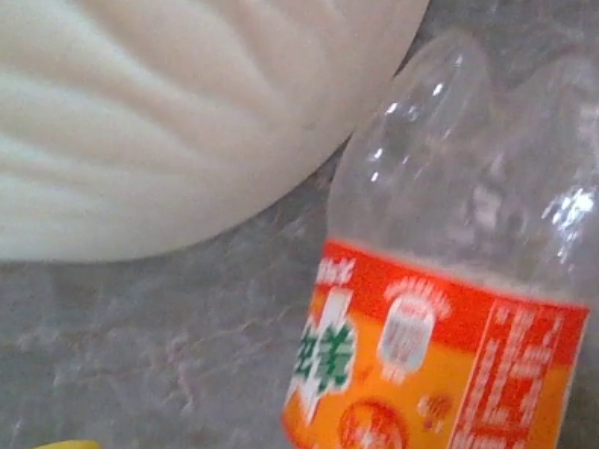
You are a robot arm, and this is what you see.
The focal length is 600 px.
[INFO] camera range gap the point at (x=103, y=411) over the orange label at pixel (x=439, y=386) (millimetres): 89
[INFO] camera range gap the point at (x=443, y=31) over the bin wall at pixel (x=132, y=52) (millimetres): 81
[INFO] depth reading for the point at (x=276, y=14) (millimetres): 103
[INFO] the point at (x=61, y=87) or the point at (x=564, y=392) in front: point at (x=61, y=87)
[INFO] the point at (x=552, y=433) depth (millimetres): 110
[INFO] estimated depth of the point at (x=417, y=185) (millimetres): 113
